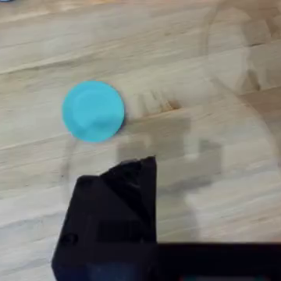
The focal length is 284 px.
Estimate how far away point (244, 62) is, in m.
0.562
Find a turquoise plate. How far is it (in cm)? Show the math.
Pixel: (93, 111)
Edge pixels: (62, 111), (124, 111)
Size in the image = 124 - 62 = 62 px
True size ~ 11.7 cm
Depth = focal length * true size / size in the image = 284 * 11.7 / 62 = 53.6 cm
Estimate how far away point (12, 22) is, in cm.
53.3
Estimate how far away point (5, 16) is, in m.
0.532
